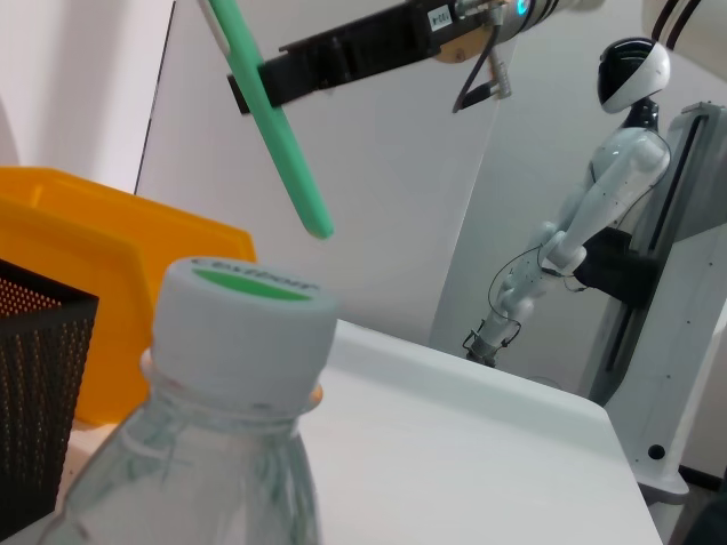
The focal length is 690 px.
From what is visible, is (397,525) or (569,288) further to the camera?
(569,288)

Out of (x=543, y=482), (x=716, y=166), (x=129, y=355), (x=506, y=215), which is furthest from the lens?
(x=506, y=215)

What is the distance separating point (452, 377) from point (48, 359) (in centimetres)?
47.2

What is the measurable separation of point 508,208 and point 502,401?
6.359 ft

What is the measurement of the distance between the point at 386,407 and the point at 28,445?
0.326 metres

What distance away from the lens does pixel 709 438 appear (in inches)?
106.24

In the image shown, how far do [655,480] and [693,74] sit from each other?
137.7 cm

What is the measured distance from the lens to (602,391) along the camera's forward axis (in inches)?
78.95

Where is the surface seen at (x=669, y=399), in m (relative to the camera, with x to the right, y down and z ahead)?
(0.829, 0.345, 1.914)

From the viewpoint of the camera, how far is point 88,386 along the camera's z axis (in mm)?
414

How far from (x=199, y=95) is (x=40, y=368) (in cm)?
60.2

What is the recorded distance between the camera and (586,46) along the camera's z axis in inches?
95.51

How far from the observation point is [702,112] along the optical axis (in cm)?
186.5

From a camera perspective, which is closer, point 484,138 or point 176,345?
point 176,345

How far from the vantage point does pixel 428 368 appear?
71.4 centimetres

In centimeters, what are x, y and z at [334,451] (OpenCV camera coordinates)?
(-2.0, 12.2, 47.3)

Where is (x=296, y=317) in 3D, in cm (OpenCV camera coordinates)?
(-1.1, 0.7, 11.5)

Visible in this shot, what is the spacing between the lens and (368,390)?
60.9cm

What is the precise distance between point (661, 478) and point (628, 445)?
4.65 inches

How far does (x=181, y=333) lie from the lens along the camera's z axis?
0.116 metres

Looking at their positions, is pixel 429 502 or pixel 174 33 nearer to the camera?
pixel 429 502

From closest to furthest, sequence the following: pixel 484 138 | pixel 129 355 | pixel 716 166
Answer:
pixel 129 355 → pixel 484 138 → pixel 716 166

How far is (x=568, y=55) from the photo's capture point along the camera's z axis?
2.437 metres
